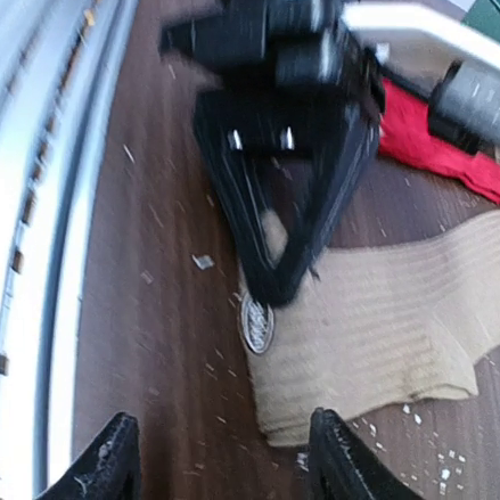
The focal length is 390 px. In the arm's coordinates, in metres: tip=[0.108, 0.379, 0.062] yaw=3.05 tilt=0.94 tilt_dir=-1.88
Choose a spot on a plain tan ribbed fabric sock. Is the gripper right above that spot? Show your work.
Plain tan ribbed fabric sock: at (394, 324)
Where the gripper would land: (186, 428)
Offset right in the image ≈ 0.107 m
Offset up in the image ≈ 0.045 m
Image right, in the arm's axes = (cos(yaw), sin(yaw)) = (cos(3.05), sin(3.05)) = (-0.996, 0.091)
Image up, in the arm's axes = (-sin(yaw), cos(yaw)) = (-0.091, -0.996)
Move = offset right · image right + offset up · image up = 0.107 · (-0.996, 0.091) + 0.045 · (-0.091, -0.996) = (-0.111, -0.035) m
Target = tip + move = (0.108, 0.379) + (-0.111, -0.035) = (-0.003, 0.344) m
Length of the move = √((-0.111)² + (-0.035)²) = 0.116 m
Lined up (within 0.02 m)? 0.116 ≥ 0.02, so no
